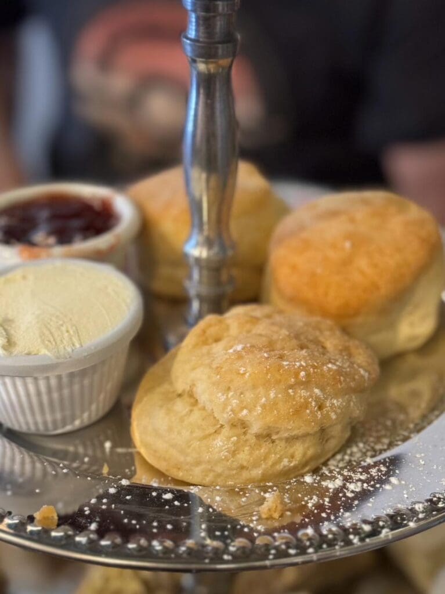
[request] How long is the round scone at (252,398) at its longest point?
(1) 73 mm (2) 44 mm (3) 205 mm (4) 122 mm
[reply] 1
